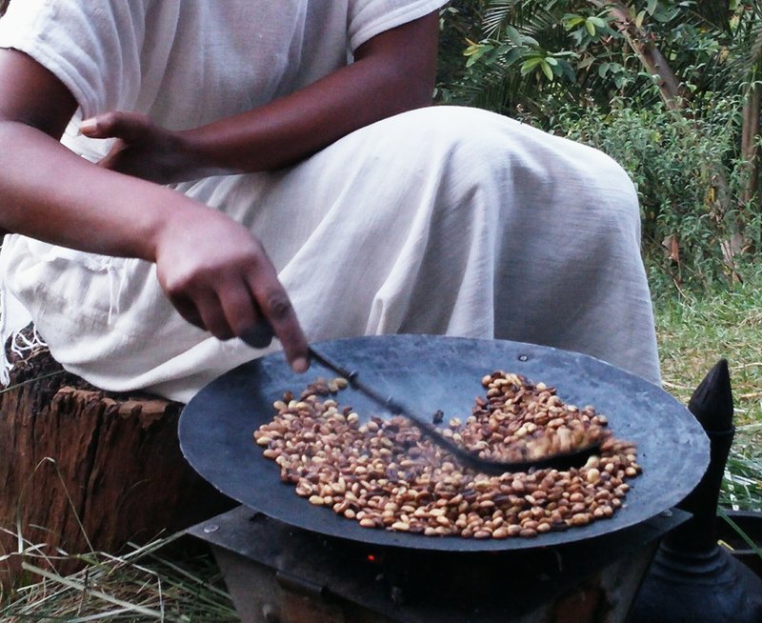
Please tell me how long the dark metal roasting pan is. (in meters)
0.39 meters

